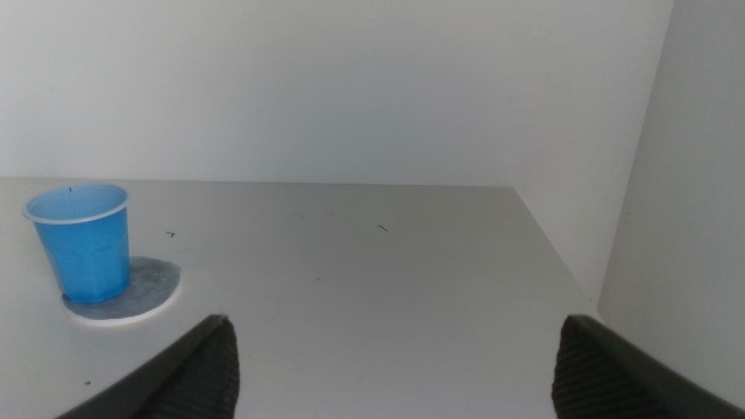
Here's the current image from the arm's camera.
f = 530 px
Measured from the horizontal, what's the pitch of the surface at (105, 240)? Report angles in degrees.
85
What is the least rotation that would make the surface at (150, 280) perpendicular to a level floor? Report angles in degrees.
90
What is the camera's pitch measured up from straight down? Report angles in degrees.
64
